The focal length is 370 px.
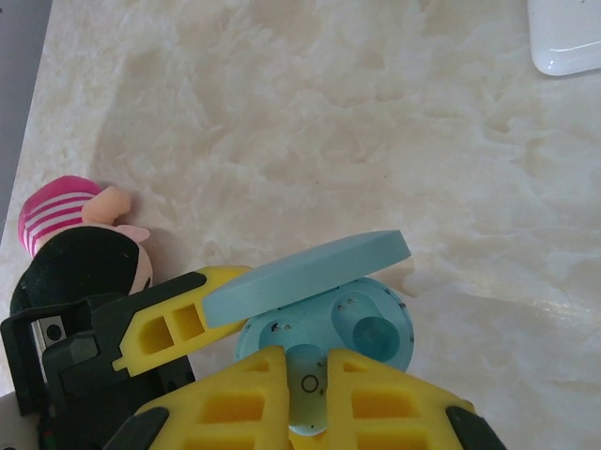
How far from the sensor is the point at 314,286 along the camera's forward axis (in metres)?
0.086

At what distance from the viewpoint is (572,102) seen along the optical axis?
0.198 meters

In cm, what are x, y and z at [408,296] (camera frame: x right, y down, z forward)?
(6.6, 4.2, 22.9)

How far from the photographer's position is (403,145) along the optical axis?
0.791ft

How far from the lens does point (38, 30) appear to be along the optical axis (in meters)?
0.529

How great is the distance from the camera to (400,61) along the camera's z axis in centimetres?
24.8

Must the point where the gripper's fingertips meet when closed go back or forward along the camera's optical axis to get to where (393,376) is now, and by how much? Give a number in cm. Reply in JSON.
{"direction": "back", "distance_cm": 1.9}

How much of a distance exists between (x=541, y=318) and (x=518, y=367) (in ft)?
0.096

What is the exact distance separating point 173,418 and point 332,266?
4.5 centimetres

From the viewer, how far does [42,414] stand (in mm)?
129

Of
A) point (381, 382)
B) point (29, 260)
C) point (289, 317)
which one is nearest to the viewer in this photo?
point (381, 382)

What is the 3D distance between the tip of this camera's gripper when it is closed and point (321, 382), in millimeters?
22

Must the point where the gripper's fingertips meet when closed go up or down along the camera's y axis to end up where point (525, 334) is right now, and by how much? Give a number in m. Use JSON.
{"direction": "down", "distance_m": 0.021}

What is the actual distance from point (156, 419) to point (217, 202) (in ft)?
0.860

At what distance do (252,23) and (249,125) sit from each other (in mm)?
92

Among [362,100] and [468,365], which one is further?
[362,100]

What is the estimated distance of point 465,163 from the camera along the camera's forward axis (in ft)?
0.726

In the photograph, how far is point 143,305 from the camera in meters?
0.123

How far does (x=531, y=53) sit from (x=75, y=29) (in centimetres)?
50.9

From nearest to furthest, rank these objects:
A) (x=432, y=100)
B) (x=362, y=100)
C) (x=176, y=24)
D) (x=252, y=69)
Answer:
1. (x=432, y=100)
2. (x=362, y=100)
3. (x=252, y=69)
4. (x=176, y=24)

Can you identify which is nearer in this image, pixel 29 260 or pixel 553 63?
pixel 553 63

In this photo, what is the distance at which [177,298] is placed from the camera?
124 millimetres

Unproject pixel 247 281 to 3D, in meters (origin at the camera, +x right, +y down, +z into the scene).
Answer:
(-0.013, 0.013, 0.089)

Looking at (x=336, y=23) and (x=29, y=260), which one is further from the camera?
(x=29, y=260)

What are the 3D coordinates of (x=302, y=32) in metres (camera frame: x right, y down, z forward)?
(0.002, -0.156, 0.290)

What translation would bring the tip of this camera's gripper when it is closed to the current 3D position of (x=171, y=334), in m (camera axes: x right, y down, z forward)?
(-0.044, 0.000, 0.029)

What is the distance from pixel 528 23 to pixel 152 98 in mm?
323
